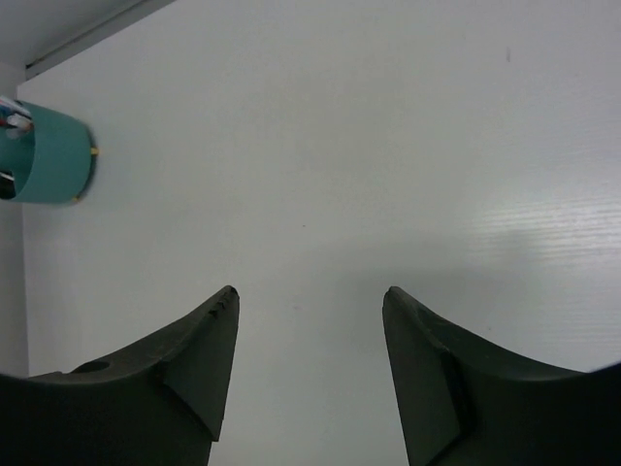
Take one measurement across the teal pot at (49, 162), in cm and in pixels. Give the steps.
Actual size ≈ 13.5 cm
Edges: (46, 109), (46, 202)
Size in pixels = 202 − 109 = 93 px
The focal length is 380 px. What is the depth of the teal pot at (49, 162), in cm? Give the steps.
Depth = focal length × actual size / size in pixels = 380 × 13.5 / 93 = 55.2 cm
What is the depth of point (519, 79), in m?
0.332
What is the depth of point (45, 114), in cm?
53.3
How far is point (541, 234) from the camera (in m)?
0.323
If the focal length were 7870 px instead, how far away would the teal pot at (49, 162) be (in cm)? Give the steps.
Depth = focal length × actual size / size in pixels = 7870 × 13.5 / 93 = 1142.4 cm
